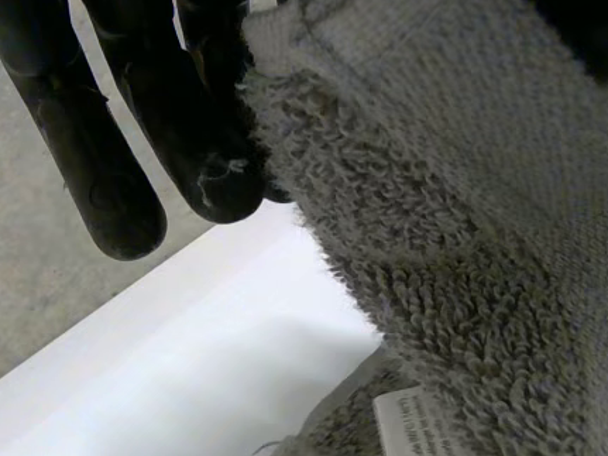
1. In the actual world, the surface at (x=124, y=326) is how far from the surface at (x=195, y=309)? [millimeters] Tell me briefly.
Measured in 3D, the distance from the surface at (x=124, y=326) to the surface at (x=195, y=309) is 68 mm.
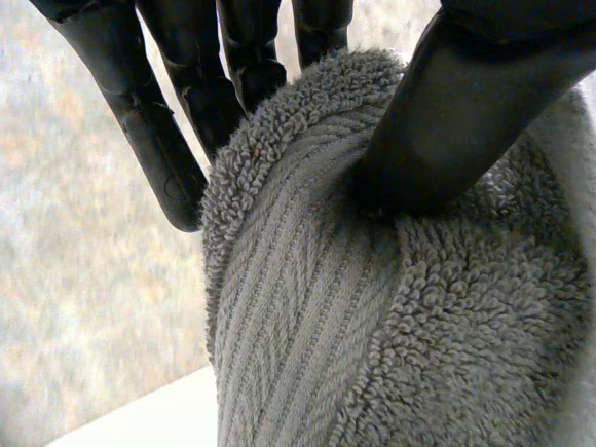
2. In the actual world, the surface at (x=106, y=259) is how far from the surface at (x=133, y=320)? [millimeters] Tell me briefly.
Measured in 3D, the distance from the surface at (x=106, y=259) to the surface at (x=133, y=320) is 99 mm.
